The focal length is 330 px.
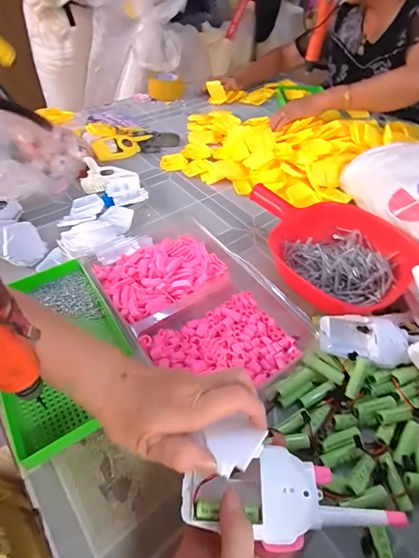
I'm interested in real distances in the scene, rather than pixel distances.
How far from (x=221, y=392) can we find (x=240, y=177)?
54.9 centimetres

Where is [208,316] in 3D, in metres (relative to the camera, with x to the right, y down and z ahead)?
(-0.001, 0.053, 0.491)

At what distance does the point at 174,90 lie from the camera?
42.17 inches

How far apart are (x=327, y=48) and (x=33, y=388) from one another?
131.4 cm

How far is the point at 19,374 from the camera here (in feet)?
0.878

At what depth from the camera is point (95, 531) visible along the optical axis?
0.340 m

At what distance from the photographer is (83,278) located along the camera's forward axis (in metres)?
0.508

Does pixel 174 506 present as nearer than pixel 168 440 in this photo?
No

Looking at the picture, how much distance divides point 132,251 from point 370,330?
1.224 ft

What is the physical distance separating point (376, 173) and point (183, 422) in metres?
0.599

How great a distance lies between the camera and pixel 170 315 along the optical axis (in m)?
0.444

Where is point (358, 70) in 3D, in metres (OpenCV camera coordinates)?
(0.450, -0.633, 0.978)

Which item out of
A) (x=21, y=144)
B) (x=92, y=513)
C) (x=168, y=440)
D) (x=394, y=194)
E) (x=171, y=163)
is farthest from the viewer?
(x=171, y=163)

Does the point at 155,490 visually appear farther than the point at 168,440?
Yes

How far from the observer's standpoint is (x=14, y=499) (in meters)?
0.381

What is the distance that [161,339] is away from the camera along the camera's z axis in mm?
430

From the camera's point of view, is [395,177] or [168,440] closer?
[168,440]

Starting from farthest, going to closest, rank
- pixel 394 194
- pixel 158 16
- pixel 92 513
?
pixel 158 16
pixel 394 194
pixel 92 513

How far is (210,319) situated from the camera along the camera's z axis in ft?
1.603

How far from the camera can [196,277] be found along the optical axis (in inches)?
19.99

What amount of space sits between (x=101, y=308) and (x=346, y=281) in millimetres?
377

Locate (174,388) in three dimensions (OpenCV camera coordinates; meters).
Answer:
(-0.031, 0.093, 0.293)

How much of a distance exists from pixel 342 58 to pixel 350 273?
0.894m
